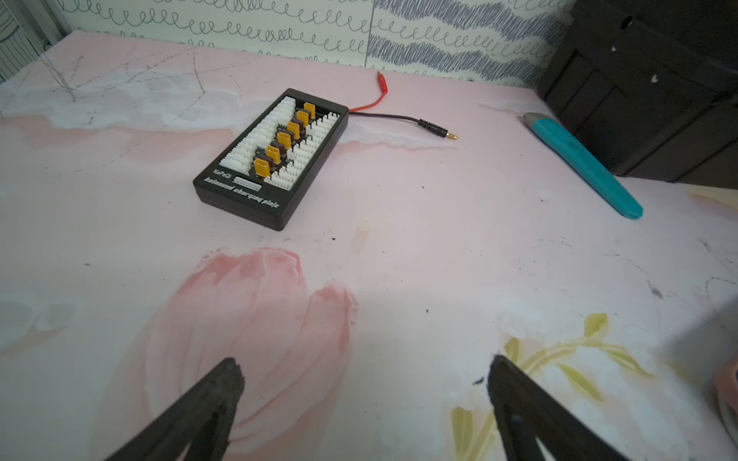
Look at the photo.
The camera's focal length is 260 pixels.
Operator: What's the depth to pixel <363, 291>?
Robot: About 17.3 cm.
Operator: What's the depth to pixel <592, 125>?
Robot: About 30.3 cm.
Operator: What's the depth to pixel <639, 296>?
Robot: About 20.6 cm.
